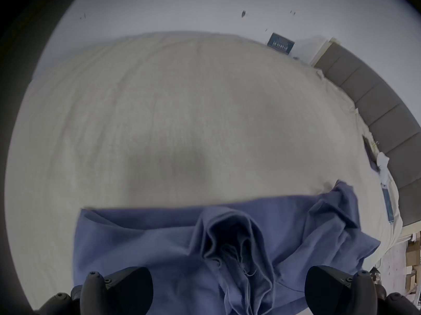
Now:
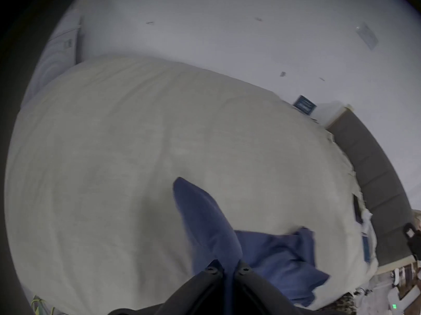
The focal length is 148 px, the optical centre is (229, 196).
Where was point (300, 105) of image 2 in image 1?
[275, 45]
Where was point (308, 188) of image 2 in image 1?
[297, 122]
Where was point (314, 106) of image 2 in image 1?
[292, 43]
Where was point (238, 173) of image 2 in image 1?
[159, 115]
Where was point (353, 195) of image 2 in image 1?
[363, 137]
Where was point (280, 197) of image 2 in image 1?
[242, 136]
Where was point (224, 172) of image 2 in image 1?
[134, 121]
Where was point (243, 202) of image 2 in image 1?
[160, 156]
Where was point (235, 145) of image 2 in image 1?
[161, 83]
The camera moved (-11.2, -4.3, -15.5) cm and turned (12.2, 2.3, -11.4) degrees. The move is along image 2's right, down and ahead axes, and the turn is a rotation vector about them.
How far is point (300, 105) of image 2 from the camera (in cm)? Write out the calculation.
Match in image 1: (275, 45)
Lens distortion: too large to triangulate
Depth by eye ~ 96.4 cm
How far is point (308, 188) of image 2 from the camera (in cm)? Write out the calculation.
Match in image 1: (297, 122)
Lens distortion: too large to triangulate
Depth by eye ~ 46.3 cm
